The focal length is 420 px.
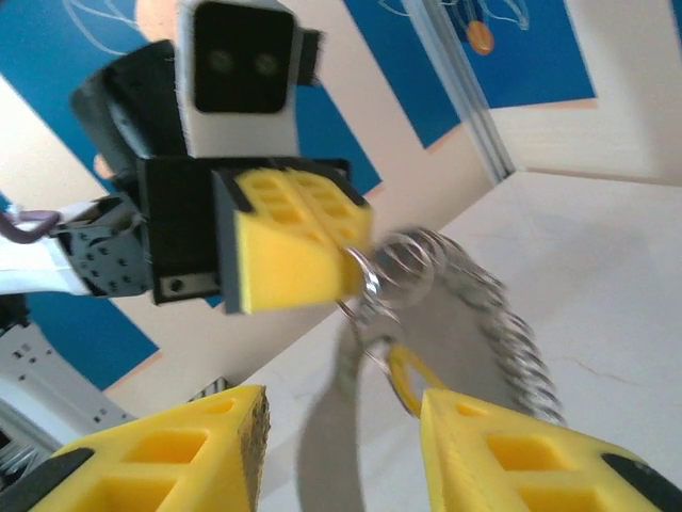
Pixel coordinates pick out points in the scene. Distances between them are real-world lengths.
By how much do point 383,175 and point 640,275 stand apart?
1.564ft

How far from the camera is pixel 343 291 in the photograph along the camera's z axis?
12.7cm

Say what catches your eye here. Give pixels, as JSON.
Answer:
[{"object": "keyring", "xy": [501, 320]}]

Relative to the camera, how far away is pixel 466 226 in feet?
2.541

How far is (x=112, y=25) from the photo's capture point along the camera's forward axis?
25.25 inches

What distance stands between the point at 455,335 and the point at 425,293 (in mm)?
17

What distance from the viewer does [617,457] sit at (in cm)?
6.3

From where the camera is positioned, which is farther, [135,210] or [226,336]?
[226,336]

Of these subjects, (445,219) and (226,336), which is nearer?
(226,336)

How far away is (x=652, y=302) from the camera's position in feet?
1.424

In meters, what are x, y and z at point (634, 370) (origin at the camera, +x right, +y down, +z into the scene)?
(0.277, 0.107, 0.389)

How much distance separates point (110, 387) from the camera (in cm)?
78.1

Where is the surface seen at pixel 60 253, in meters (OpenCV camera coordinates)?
(-0.193, -0.002, 0.288)

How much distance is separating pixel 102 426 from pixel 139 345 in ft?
1.089

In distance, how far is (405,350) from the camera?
0.124m

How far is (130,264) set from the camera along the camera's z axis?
0.273m

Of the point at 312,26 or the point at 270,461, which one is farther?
the point at 312,26

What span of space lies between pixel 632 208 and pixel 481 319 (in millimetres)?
561
